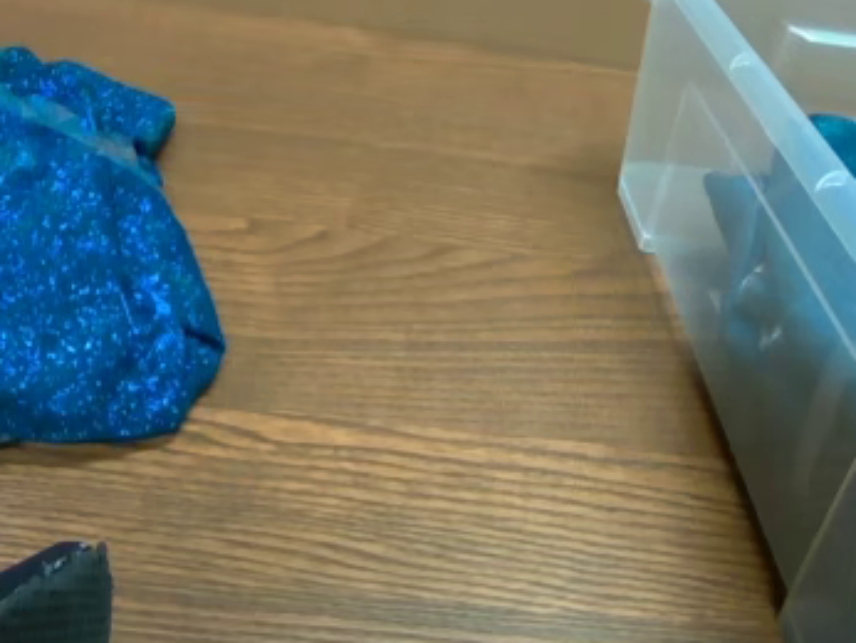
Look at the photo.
| side offset from the jaws to the container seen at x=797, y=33 | right 162 mm |
| gripper advance to level with the container | 379 mm |
| Fingers up or down in cam image for the container | up |
